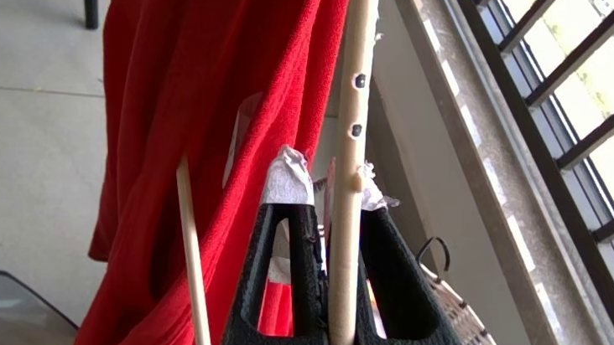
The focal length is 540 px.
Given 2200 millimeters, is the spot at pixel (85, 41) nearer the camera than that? Yes
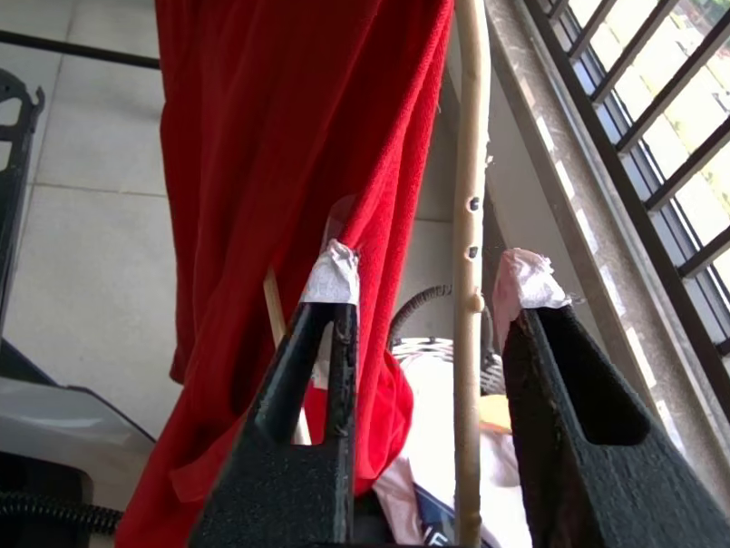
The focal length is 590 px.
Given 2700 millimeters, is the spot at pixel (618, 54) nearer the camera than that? Yes
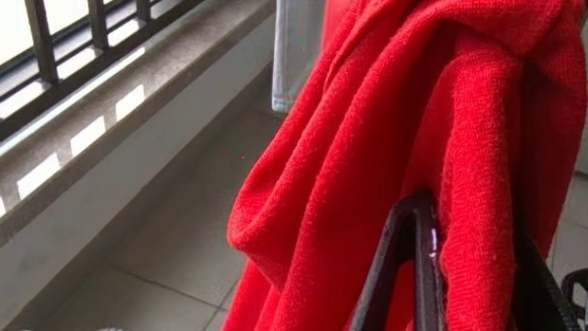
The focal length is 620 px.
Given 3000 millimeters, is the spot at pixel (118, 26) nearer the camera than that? Yes
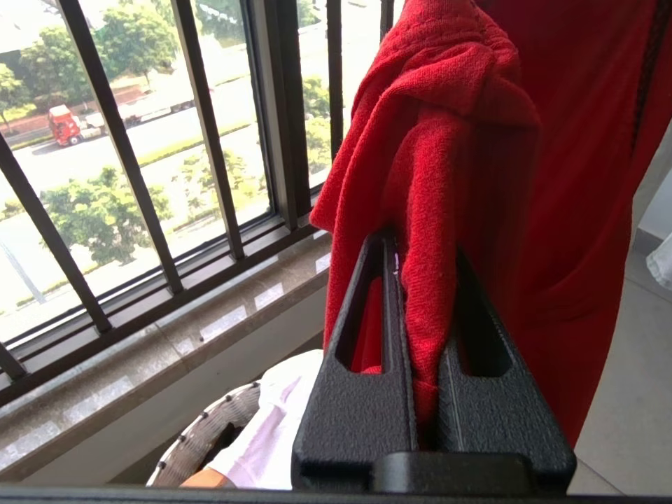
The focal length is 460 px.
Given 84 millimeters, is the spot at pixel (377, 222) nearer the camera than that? No
